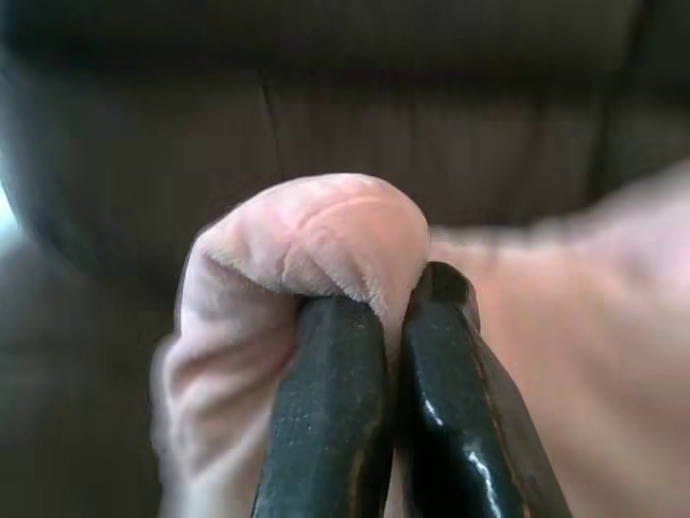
| pixel column 5, row 161 depth (from camera) (millimeters) | 460 |
| depth to pixel column 425, row 167 (millimeters) | 504 |
| depth of pixel column 226, row 389 (millimeters) | 100 |
| pixel column 426, row 269 to pixel column 335, row 198 dist (millimeters) | 22 |
| closest between pixel column 253, row 412 and pixel column 482, row 379 | pixel column 482, row 379 |
| pixel column 426, row 269 z distance from camera (millimeters) | 84 |
